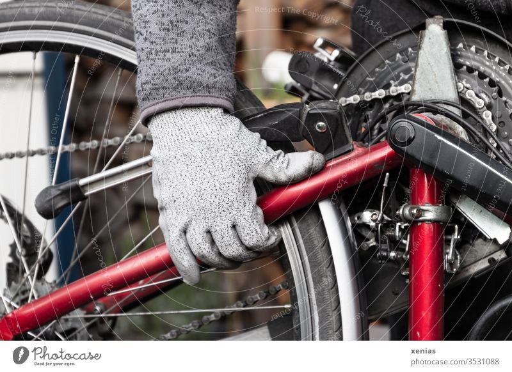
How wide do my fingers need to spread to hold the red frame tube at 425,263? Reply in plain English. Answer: 3.1 cm wide.
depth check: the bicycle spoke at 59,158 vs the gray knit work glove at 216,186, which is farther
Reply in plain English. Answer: That's the bicycle spoke.
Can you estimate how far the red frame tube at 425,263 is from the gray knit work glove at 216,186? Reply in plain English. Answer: Approximately 19.9 cm.
